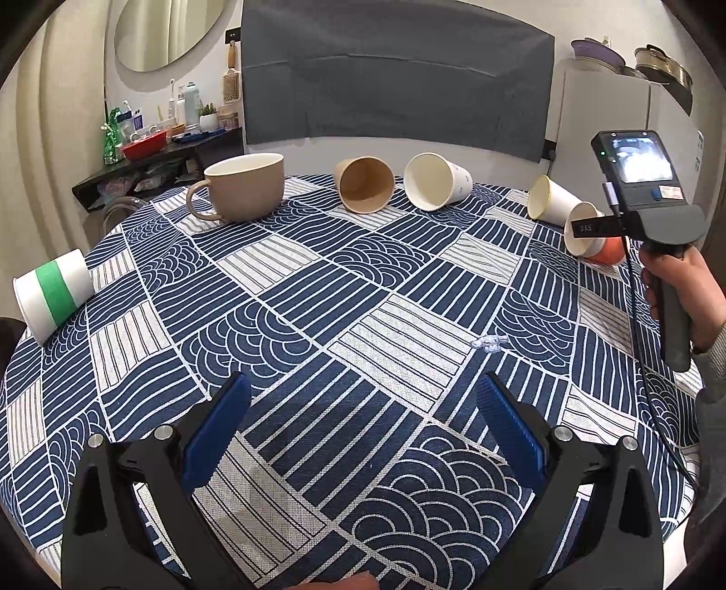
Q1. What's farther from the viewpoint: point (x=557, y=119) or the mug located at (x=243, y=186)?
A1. Point (x=557, y=119)

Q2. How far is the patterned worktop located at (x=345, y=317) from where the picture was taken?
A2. Approximately 19.0 cm

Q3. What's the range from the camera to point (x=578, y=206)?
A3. Approximately 24.0 cm

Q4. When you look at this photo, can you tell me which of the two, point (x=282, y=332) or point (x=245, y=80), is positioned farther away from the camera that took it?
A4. Point (x=245, y=80)

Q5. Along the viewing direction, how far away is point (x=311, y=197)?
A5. Approximately 36.8 cm

